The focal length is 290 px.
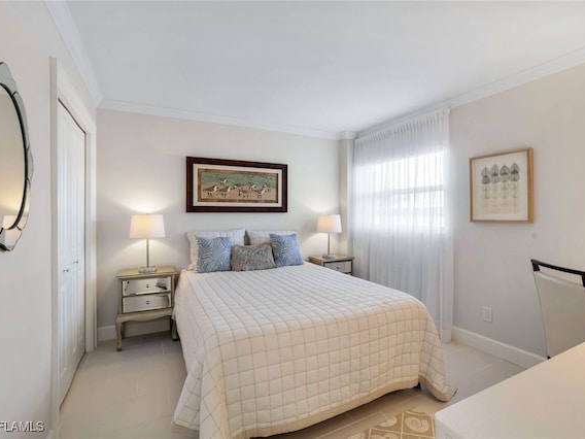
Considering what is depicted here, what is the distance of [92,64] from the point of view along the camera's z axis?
2.48 m

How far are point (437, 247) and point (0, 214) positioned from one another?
3.41m

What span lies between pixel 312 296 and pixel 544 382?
5.15 ft

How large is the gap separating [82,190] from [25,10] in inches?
66.9

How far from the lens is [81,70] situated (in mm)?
2445

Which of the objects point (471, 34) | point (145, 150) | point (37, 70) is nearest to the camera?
point (37, 70)

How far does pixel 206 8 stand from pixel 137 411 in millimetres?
2639

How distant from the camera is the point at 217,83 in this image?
280 cm

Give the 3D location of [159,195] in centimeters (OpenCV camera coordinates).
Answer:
(-154, -28, 348)

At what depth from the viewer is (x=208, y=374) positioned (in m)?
1.48

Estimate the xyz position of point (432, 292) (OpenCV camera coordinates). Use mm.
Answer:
(1566, 813, 3233)

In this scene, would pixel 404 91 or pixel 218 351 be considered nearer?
pixel 218 351

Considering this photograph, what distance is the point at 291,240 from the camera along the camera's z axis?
11.9 ft

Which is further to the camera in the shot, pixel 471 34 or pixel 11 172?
pixel 471 34

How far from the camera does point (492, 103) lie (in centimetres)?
273

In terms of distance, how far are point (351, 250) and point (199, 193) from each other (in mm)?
2338

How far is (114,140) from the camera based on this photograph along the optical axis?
3.27m

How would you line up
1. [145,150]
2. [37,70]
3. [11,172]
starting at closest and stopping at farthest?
[11,172] < [37,70] < [145,150]

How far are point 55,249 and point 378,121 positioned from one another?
3.61m

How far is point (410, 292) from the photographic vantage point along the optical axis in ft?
11.4

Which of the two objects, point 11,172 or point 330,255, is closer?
point 11,172

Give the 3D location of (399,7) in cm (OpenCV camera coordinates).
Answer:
(64, -126, 173)

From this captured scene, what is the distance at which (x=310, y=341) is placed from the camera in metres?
1.72
